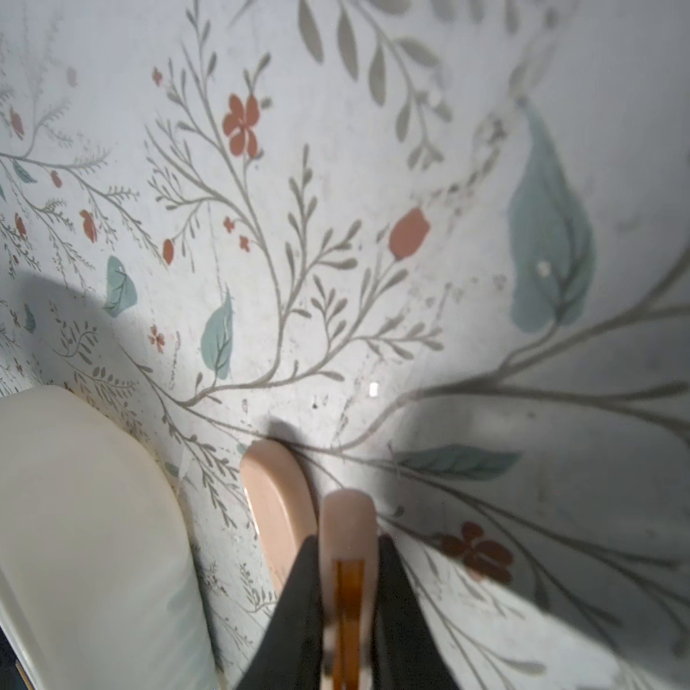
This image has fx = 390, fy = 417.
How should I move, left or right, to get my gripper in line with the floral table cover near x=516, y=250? right
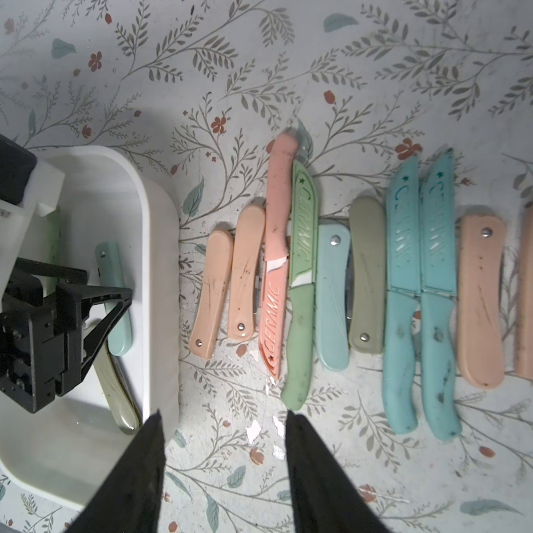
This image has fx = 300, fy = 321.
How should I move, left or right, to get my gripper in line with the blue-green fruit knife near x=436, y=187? right
